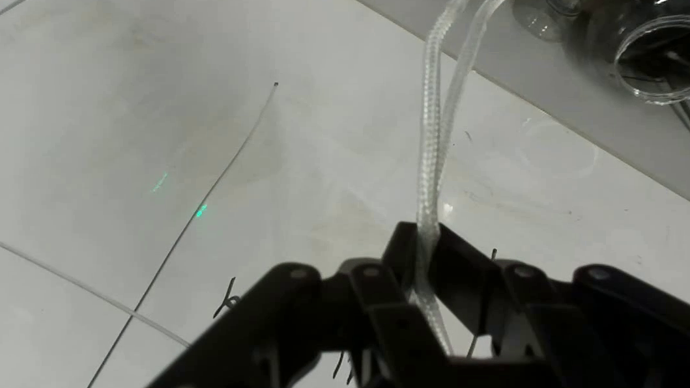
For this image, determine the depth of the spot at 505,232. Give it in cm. 55 centimetres
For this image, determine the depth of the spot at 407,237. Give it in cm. 15 centimetres
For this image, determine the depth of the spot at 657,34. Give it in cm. 65 centimetres
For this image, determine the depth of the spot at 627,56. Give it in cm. 69 centimetres
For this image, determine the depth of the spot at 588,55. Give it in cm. 75 centimetres
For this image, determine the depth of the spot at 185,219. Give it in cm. 41 centimetres
